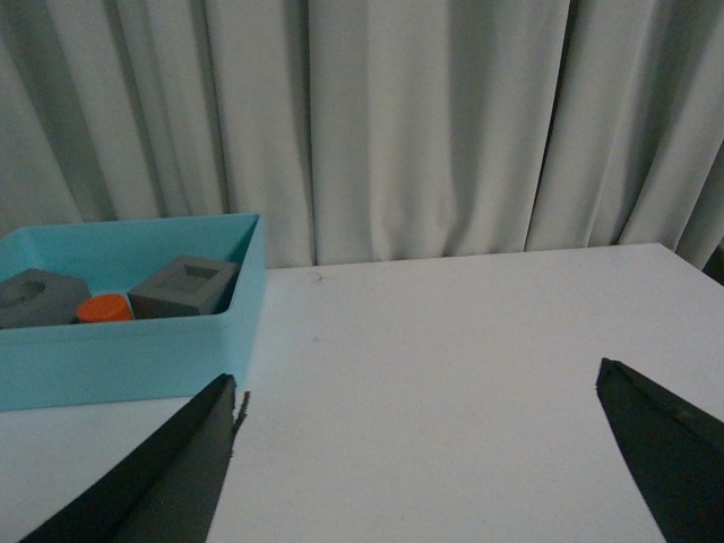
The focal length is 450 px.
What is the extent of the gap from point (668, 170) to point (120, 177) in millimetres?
747

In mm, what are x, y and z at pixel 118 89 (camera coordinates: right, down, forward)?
(-288, -220, 526)

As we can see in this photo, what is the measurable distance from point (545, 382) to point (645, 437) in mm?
408

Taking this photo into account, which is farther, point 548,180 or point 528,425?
point 548,180

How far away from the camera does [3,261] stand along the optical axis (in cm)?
54.3

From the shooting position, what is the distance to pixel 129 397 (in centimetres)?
45.0

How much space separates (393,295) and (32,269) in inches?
17.13

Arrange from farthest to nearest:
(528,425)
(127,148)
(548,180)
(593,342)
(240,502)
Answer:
(548,180), (127,148), (593,342), (528,425), (240,502)

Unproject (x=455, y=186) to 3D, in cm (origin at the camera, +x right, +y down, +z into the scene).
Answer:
(13.1, -12.9, 63.8)

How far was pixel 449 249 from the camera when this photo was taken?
69.6 cm

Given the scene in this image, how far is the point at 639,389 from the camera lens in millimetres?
88

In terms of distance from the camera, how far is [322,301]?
0.600 m

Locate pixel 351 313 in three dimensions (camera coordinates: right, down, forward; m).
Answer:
(-0.014, 0.047, 0.574)

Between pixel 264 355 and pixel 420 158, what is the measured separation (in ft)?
1.067

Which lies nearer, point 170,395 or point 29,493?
point 29,493

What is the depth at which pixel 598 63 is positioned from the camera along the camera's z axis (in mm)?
548

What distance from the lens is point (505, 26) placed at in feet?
1.695

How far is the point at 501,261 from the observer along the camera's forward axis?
0.679 m

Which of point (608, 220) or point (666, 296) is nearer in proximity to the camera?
point (666, 296)

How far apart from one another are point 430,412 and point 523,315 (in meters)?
0.205

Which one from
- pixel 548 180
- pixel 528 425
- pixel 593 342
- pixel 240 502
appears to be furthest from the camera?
pixel 548 180

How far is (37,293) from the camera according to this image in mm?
498

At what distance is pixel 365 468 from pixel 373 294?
0.269 meters
